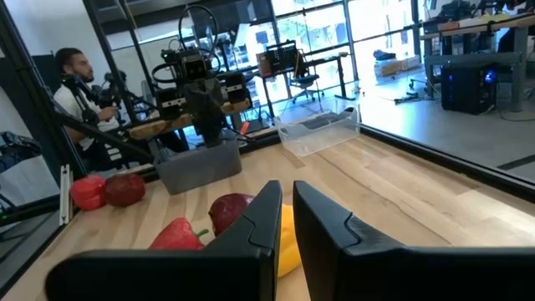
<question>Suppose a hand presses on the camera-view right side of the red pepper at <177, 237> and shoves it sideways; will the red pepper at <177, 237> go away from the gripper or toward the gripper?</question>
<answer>away from the gripper</answer>
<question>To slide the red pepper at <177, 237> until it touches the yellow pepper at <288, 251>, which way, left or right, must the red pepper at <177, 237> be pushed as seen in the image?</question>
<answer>right</answer>
